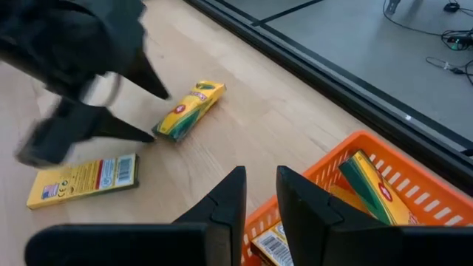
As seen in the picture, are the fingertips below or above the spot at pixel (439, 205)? The fingertips appear above the spot at pixel (439, 205) in the picture.
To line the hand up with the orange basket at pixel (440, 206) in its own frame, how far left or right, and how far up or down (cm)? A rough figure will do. Go 13 cm to the right and 5 cm down.
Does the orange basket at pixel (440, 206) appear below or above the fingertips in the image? In the image, the orange basket at pixel (440, 206) is below the fingertips.
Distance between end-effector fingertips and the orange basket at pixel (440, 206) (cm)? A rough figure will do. 15 cm from the fingertips.
